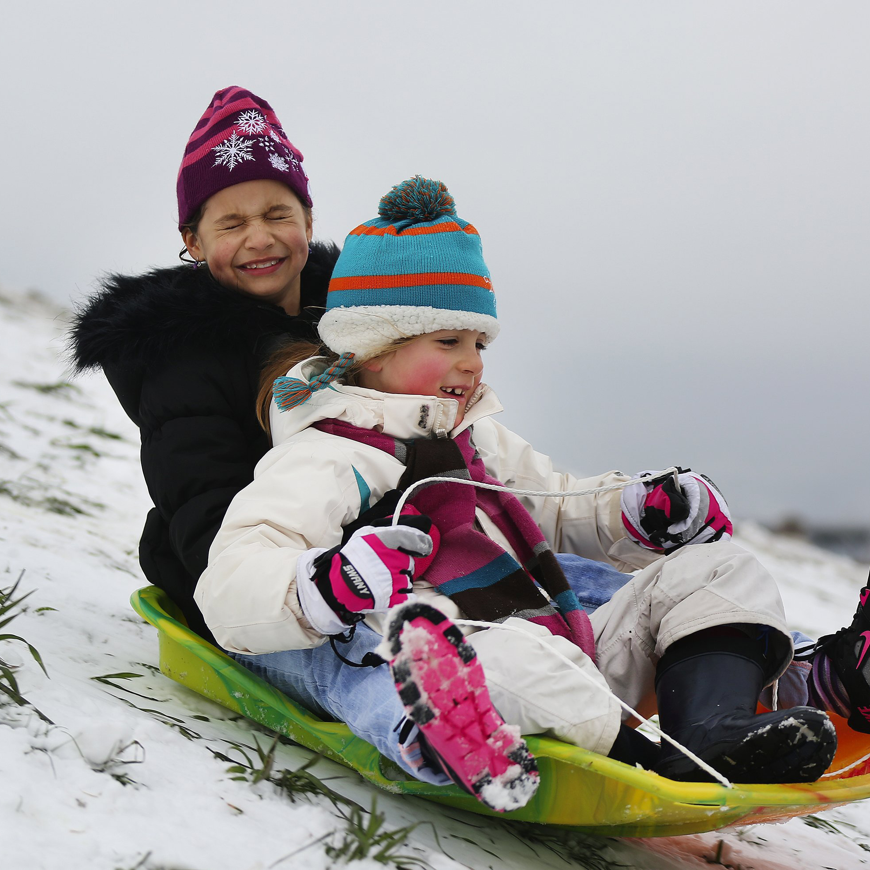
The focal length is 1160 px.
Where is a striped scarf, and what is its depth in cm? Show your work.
Location: (469, 545)
Opposite edges: (339, 420), (594, 658)
Size in pixels = sqrt((594 - 339)^2 + (658 - 420)^2) = 349 px
Physical size ≈ 43.2 cm
Distance from the camera = focal length * physical size / size in pixels = 1160 * 43.2 / 349 = 143.6 cm
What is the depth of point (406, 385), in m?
1.547
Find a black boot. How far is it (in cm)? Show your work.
Location: (730, 718)
Opposite edges: (658, 664), (819, 775)
Size in pixels = sqrt((819 - 658)^2 + (775 - 664)^2) = 196 px
Physical size ≈ 21.2 cm
Distance from the camera = focal length * physical size / size in pixels = 1160 * 21.2 / 196 = 125.5 cm
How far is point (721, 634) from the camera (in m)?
1.360
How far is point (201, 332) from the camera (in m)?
1.631
